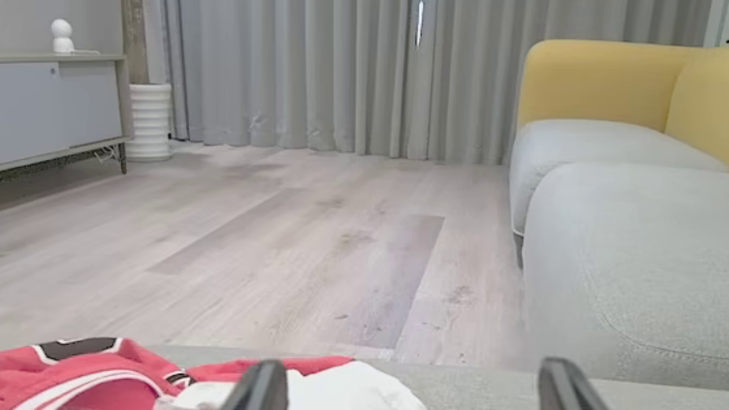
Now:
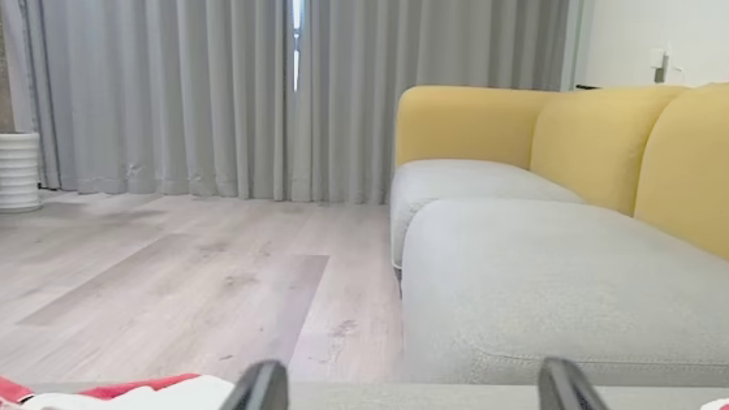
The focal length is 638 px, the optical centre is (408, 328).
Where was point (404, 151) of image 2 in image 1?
[528, 110]
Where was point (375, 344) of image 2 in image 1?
[492, 313]
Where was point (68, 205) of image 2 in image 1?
[194, 155]
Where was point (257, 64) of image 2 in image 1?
[381, 16]
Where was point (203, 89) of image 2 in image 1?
[327, 41]
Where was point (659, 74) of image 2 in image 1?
out of view
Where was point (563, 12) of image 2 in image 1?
out of view
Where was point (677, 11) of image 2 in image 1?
out of view
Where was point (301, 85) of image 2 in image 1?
[424, 38]
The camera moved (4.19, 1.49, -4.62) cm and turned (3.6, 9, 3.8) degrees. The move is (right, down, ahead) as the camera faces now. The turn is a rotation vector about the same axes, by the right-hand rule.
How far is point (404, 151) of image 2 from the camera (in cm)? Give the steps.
Match in image 1: (528, 110)
Lens distortion: small
Without the rotation = (528, 110) rotated by (-3.6, -9, -3.8) degrees = (412, 153)
Disparity in x = 412 - 404 = 8 px, too small to triangulate
Estimated depth: about 291.6 cm
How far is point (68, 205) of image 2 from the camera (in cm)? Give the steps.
Match in image 1: (194, 155)
Lens distortion: small
Without the rotation = (194, 155) rotated by (-3.6, -9, -3.8) degrees = (69, 206)
Disparity in x = 69 - 68 = 1 px, too small to triangulate
Estimated depth: about 327.3 cm
